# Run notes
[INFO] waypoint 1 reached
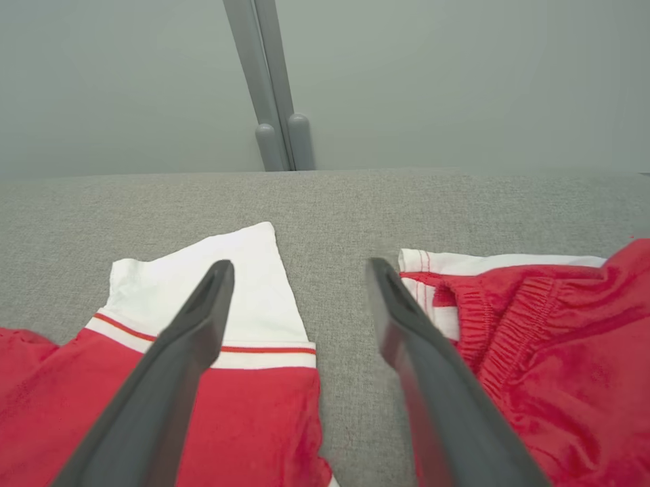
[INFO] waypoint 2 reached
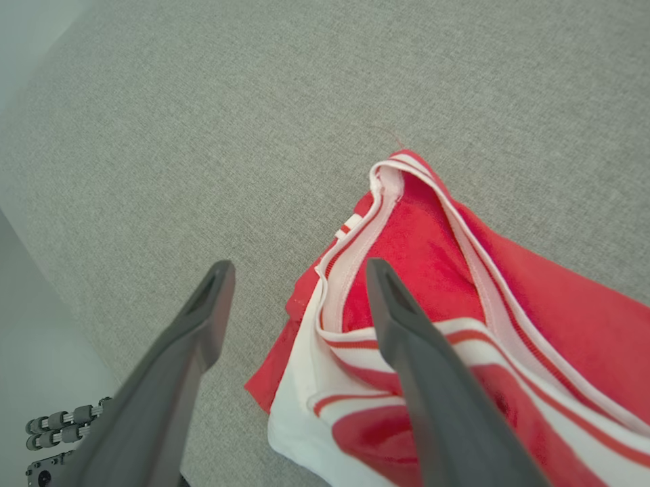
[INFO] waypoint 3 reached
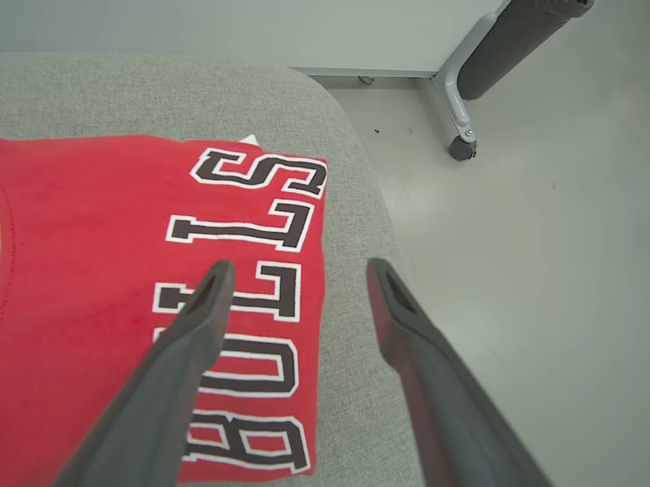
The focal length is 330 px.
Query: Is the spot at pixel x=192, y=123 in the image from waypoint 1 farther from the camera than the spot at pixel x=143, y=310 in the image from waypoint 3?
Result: yes
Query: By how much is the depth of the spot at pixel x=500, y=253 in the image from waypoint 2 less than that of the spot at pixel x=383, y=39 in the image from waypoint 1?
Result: 32.4 cm
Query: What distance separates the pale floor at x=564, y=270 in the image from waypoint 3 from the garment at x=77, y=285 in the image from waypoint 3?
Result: 94.9 cm
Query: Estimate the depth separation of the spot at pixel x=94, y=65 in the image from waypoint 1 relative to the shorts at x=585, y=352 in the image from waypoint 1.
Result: 34.0 cm
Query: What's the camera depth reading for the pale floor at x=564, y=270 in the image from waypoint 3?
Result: 81.9 cm
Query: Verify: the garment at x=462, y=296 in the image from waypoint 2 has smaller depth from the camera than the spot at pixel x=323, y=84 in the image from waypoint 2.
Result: yes
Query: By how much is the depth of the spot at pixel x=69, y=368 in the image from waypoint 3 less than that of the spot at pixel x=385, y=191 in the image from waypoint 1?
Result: 17.8 cm
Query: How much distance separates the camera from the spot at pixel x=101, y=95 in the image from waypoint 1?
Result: 55.2 cm
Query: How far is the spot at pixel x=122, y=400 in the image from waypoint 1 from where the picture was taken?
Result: 5.8 cm
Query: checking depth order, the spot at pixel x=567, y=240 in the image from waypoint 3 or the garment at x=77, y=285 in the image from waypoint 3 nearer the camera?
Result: the garment at x=77, y=285 in the image from waypoint 3
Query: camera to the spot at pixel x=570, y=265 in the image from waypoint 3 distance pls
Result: 83.1 cm
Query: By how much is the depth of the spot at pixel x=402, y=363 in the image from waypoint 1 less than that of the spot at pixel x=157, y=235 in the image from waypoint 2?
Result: 14.8 cm
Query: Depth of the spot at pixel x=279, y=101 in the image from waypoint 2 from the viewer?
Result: 23.0 cm
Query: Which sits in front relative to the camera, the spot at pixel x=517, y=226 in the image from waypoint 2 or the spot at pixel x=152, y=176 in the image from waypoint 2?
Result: the spot at pixel x=517, y=226 in the image from waypoint 2
